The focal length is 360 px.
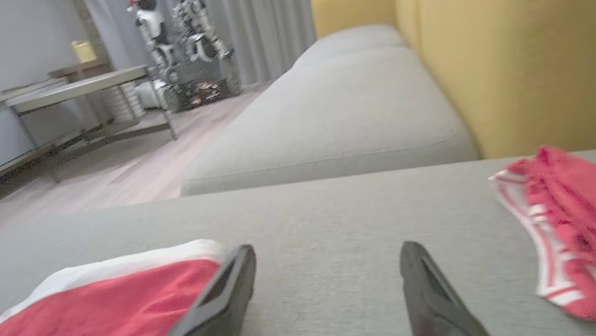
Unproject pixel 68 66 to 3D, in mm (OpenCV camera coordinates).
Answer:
(-1685, -733, 2905)

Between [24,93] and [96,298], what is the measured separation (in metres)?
2.845

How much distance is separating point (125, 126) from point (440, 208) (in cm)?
331.0

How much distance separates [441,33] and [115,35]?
3724 mm

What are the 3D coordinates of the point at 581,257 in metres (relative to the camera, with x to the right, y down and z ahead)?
(0.169, 0.052, 0.197)

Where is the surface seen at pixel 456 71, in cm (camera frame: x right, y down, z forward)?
(33.9, -20.5, 79.0)

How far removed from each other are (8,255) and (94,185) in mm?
1639

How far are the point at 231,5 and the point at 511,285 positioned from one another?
12.883ft

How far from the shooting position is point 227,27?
12.493ft

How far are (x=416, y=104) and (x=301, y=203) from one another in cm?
44.0

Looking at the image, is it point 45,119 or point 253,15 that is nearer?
point 45,119

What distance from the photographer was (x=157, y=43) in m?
3.640

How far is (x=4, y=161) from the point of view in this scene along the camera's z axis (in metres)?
2.235

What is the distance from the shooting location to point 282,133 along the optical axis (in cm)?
71.9

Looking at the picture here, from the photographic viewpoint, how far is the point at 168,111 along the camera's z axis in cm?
342.6

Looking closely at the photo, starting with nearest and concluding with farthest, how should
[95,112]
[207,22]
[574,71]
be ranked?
[574,71] → [95,112] → [207,22]

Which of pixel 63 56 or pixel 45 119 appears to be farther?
pixel 63 56

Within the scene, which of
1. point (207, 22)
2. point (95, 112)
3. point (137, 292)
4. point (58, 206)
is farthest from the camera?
point (207, 22)

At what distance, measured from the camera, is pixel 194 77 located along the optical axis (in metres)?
3.454

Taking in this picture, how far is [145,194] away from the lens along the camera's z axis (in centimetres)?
165.8

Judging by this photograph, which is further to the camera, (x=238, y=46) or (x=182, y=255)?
(x=238, y=46)

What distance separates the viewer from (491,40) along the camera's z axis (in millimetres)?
539

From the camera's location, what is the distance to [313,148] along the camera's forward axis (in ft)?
2.143
